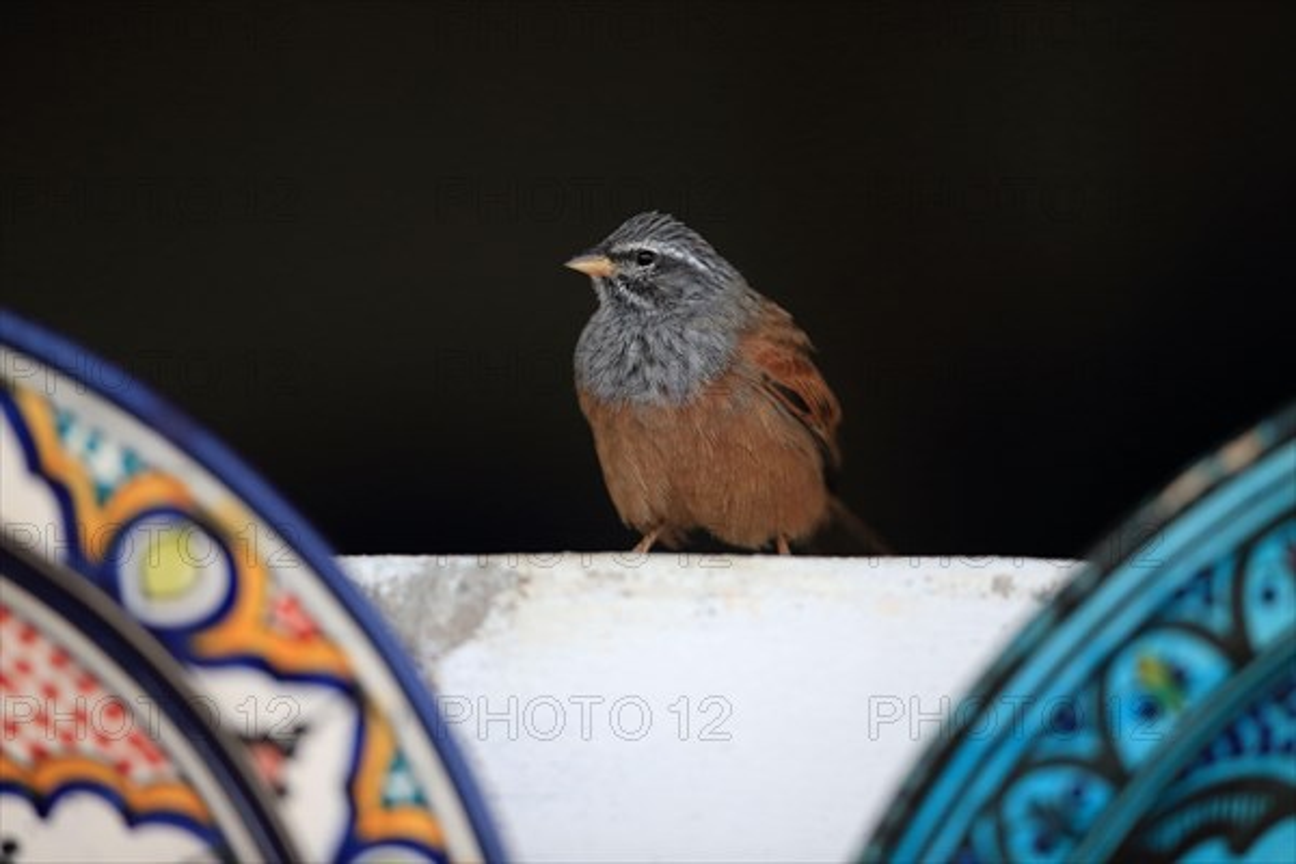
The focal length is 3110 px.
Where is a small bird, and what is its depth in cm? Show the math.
Pixel: (700, 394)
Opposite edges: (618, 230), (787, 554)
Size in the image = √((787 − 618)² + (554 − 230)²) = 365 px
Actual size ≈ 9.8 cm
Depth = focal length × actual size / size in the image = 3110 × 9.8 / 365 = 83.5 cm
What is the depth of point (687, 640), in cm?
53.4
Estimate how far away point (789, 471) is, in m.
0.847
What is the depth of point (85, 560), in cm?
47.7
